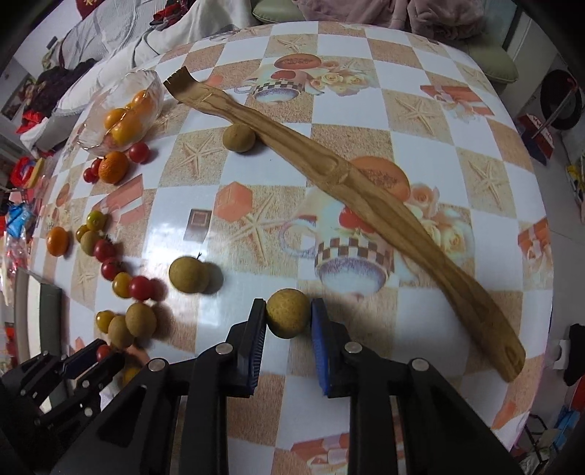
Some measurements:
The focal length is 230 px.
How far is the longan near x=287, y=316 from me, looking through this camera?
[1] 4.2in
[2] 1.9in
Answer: [1] 4.2in
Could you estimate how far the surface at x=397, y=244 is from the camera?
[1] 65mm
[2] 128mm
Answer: [2] 128mm
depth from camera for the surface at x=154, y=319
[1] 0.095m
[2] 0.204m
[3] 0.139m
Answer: [3] 0.139m
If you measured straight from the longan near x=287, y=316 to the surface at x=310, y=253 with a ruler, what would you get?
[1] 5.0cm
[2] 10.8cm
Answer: [1] 5.0cm
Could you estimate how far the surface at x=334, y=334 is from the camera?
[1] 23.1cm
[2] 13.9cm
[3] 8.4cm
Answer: [3] 8.4cm
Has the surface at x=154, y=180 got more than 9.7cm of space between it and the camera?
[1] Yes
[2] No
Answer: [1] Yes
